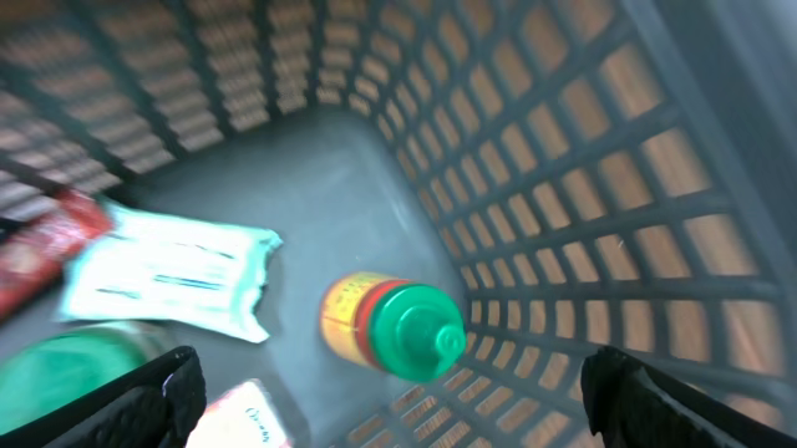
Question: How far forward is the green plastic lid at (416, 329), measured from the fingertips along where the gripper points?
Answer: 5.4 cm

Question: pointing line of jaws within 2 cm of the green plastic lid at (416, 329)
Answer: no

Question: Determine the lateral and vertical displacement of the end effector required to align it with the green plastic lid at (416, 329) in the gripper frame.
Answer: right by 0.7 cm / down by 3.5 cm

